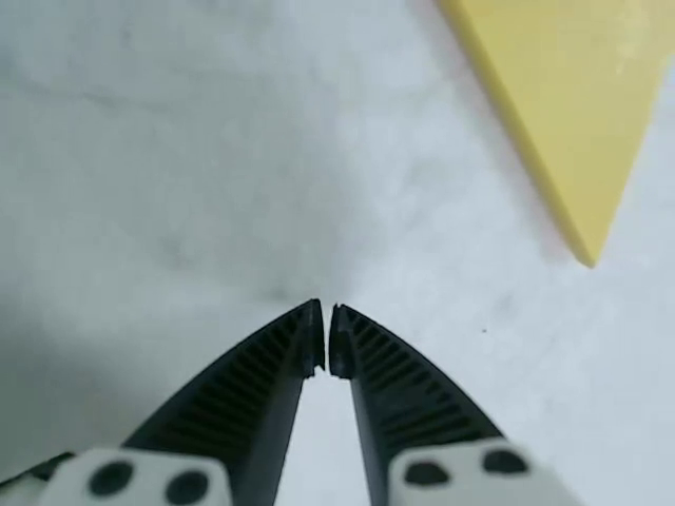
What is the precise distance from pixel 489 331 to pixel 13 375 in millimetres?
139

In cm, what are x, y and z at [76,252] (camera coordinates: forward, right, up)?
(12.7, -7.2, 0.0)

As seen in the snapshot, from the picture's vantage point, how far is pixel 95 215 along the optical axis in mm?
124

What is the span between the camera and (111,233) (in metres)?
0.126

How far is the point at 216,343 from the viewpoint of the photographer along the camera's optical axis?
13.7cm

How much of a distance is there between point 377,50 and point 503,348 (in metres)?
0.092

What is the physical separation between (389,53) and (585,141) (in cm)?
5.3

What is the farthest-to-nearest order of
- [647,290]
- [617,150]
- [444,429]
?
[647,290] > [617,150] > [444,429]

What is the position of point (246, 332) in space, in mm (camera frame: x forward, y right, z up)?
(136, -30, -23)

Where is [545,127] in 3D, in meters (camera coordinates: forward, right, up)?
(0.116, 0.048, 0.031)

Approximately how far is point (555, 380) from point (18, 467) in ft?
0.554

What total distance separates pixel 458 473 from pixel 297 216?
0.075m

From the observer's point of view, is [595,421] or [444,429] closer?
[444,429]

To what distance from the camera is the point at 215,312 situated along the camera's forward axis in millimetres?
134

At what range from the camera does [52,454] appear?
0.477ft

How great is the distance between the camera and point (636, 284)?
14.0 centimetres

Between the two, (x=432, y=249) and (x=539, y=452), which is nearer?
(x=432, y=249)

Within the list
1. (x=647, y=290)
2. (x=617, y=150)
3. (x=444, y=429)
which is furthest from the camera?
(x=647, y=290)

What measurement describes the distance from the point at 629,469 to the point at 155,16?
0.652 feet

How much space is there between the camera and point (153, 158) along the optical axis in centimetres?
12.0

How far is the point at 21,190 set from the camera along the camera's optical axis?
12.1 cm

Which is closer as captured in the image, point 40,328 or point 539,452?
point 40,328

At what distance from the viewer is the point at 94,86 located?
114mm
